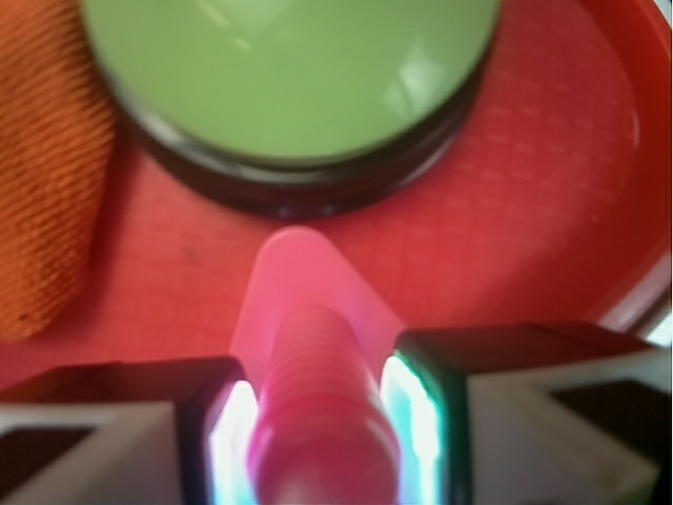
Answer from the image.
Depth estimate for the surface at 494,239, please. [centimetres] No need to be exact. Digits only.
9
is the surface at 358,177 more distant from the lens than the surface at 425,325
Yes or no?
no
If I'm looking through this camera, how far away is the surface at 217,209? [centimetres] No need to be exact. Digits only.
9
Does the surface at 434,222 fall at a range of less than 4.9cm from the camera? Yes or no?
no
Is the surface at 411,153 at less than 4cm from the camera? Yes or no?
no
How far away from the viewer does the surface at 253,258 sit? [centimetres] No need to be exact. Digits only.
9
